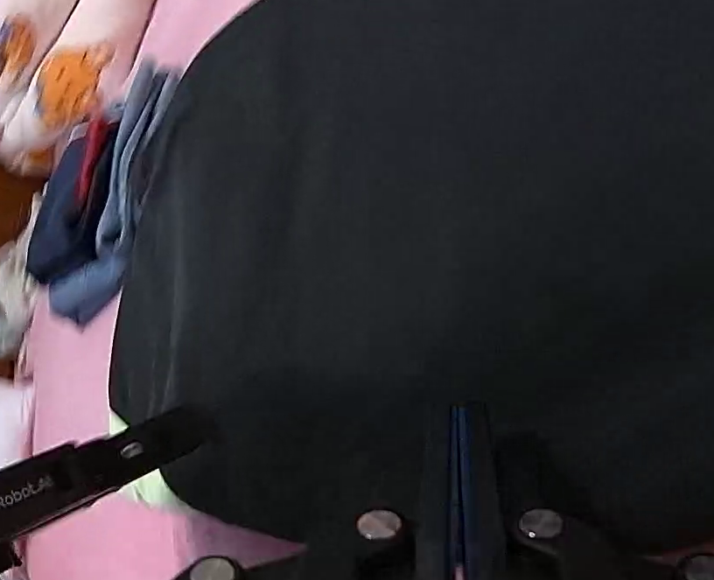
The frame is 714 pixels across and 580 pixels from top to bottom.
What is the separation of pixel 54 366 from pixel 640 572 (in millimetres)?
898

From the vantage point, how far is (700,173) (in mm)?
100

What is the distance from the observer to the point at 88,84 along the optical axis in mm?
1023

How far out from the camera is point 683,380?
9.7 centimetres

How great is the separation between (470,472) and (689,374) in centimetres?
5.1

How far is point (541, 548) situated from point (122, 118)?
1.894ft

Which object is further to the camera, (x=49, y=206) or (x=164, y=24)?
(x=164, y=24)

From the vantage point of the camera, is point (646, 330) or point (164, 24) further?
point (164, 24)

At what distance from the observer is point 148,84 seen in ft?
1.712

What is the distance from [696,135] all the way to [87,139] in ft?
2.034

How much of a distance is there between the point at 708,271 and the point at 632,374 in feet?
0.095

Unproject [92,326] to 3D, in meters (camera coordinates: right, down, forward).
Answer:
(-0.319, 0.045, 0.586)

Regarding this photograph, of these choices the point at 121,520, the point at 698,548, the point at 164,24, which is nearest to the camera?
the point at 698,548

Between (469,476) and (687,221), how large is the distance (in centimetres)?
7.2

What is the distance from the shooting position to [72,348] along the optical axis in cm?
67.2

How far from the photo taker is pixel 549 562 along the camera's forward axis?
7.2 cm

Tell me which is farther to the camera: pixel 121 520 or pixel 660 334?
pixel 121 520

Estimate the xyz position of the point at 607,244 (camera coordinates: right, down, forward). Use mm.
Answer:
(58, -11, 115)

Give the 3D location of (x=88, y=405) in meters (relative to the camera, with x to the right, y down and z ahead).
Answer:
(-0.307, 0.128, 0.544)

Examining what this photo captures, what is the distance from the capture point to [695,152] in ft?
0.333

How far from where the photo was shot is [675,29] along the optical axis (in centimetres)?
10.8

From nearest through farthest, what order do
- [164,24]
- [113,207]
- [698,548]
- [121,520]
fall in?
[698,548] < [121,520] < [113,207] < [164,24]

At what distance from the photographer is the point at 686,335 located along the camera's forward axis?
0.100 m
